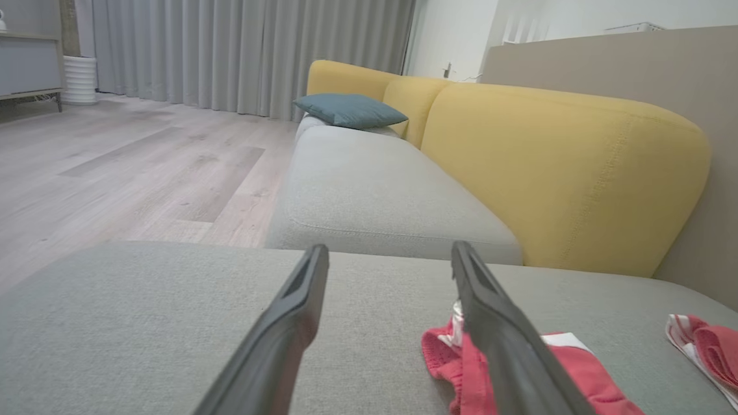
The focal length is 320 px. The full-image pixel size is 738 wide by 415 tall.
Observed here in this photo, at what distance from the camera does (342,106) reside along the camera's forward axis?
168.1cm

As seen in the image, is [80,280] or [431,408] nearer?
[431,408]

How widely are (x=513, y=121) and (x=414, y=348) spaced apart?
31.58 inches

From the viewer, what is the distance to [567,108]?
72.9 cm

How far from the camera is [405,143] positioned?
5.012 ft

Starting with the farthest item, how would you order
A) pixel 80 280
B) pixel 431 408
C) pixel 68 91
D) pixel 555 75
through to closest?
pixel 68 91 > pixel 555 75 > pixel 80 280 > pixel 431 408

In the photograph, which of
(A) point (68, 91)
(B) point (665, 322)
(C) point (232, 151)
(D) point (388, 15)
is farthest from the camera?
(D) point (388, 15)

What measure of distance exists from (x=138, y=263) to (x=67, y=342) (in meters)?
0.129

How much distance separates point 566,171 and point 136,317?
76.1 cm

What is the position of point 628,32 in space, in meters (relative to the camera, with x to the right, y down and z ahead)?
(0.765, -0.521, 0.890)

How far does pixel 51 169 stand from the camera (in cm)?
141.0

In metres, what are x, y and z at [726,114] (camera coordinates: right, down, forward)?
(0.771, -0.204, 0.616)

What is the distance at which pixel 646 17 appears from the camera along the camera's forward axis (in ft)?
3.621

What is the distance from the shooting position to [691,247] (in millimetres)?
646

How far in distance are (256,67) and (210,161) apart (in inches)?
75.67

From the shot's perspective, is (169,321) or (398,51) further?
(398,51)

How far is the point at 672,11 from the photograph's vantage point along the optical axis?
1007 mm

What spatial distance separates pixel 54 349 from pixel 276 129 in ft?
9.874

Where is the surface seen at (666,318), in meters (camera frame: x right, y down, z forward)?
(0.424, 0.158, 0.407)

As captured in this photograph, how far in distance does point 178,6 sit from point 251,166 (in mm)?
2308

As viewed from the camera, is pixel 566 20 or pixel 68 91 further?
pixel 68 91

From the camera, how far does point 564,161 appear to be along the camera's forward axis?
26.58 inches

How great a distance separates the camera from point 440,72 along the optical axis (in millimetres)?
2372
